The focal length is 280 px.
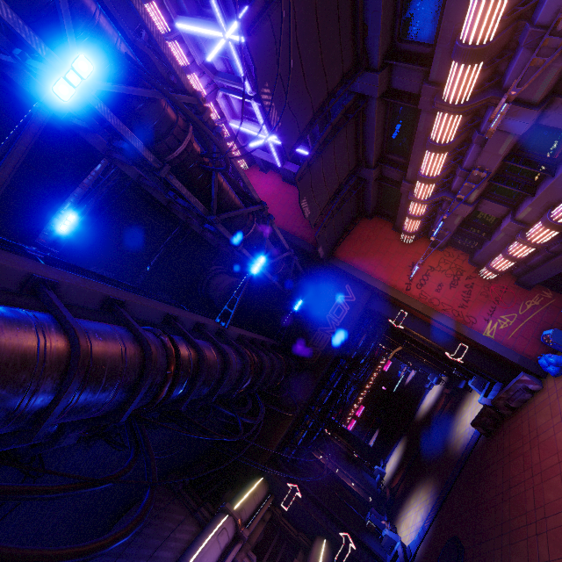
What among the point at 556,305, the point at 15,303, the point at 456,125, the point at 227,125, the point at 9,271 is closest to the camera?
the point at 9,271

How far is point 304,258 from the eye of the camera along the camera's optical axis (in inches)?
851

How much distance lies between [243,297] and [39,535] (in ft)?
48.6

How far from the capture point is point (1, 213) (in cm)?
916

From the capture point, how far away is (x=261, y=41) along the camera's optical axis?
625 centimetres

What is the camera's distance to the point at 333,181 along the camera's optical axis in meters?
13.2

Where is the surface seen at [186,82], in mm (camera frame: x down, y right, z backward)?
(-4781, -2279, -6785)

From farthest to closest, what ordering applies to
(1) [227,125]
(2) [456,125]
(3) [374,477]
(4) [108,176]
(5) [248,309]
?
(3) [374,477] → (5) [248,309] → (1) [227,125] → (4) [108,176] → (2) [456,125]

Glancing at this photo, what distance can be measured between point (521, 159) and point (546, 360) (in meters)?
9.72

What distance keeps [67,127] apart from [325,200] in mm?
10206

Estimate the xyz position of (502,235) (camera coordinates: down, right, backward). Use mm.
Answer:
(-2070, 10147, -12859)

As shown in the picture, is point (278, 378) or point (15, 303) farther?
point (278, 378)

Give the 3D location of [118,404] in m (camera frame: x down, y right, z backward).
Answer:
(2.29, -3.02, -5.21)

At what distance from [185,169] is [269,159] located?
12.1 metres

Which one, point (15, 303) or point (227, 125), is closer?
point (15, 303)

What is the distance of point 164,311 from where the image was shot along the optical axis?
7641 millimetres

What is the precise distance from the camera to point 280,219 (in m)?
20.5

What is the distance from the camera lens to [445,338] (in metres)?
17.4

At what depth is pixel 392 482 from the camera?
2600 cm

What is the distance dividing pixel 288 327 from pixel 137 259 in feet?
35.4

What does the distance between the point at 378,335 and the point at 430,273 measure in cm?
804

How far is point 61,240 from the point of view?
116 feet
